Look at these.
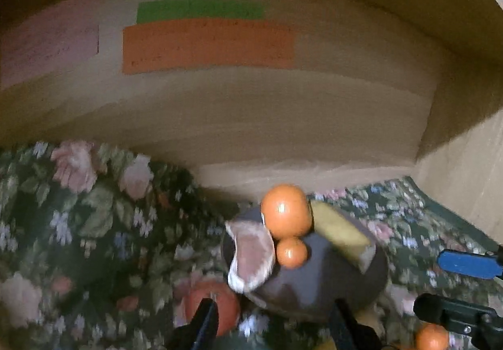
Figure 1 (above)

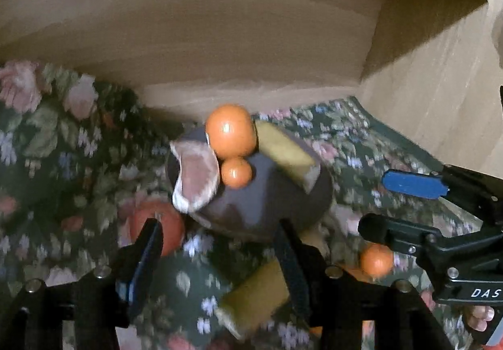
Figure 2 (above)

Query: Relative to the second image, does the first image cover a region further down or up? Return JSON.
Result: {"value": "up"}
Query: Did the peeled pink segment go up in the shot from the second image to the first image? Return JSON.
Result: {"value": "no"}
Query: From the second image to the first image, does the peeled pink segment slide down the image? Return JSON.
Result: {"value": "yes"}
